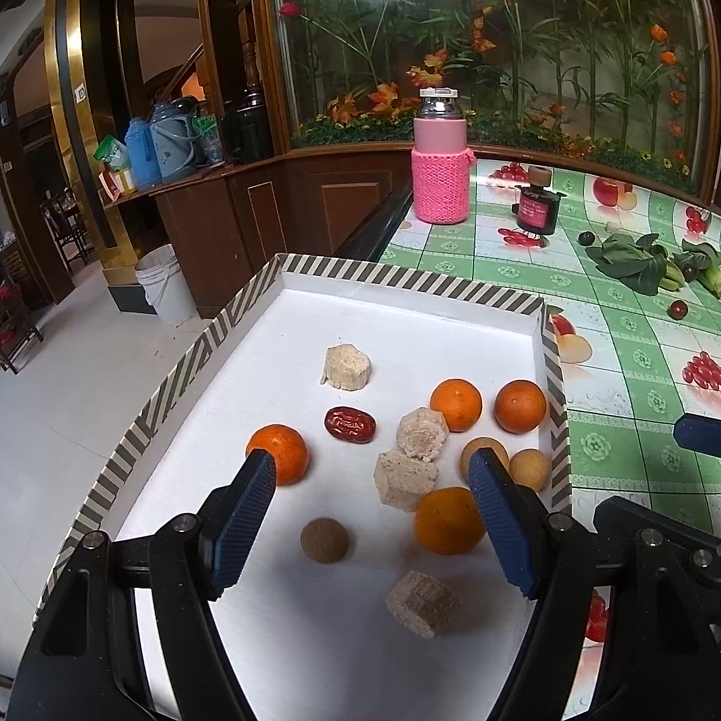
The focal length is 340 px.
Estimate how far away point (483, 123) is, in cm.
98.9
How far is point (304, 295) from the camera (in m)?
0.29
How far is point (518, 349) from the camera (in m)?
0.24
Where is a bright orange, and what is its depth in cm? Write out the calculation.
Location: (282, 441)
Edge pixels: (258, 430), (303, 474)
Span in the image = sqrt((303 - 258)**2 + (474 - 430)**2) = 63 px
Real span ~ 3.2 cm
Depth = focal length * real span / span in the image = 340 * 3.2 / 63 = 17.3 cm
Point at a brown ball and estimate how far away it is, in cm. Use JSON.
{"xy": [325, 537], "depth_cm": 14.6}
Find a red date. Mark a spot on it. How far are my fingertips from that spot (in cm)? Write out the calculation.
Where the fingertips would meet: pixel (371, 452), depth ~ 13.1 cm
Red date: pixel (346, 424), depth ~ 18.4 cm
Forward = object depth - fingertip depth = 18.4 - 13.1 = 5.3 cm
Right of the fingertips ~ -1.3 cm
Down from the fingertips ~ -0.2 cm
Total distance = sqrt(forward**2 + right**2 + down**2) = sqrt(5.3**2 + (-1.3)**2 + (-0.2)**2) = 5.5 cm
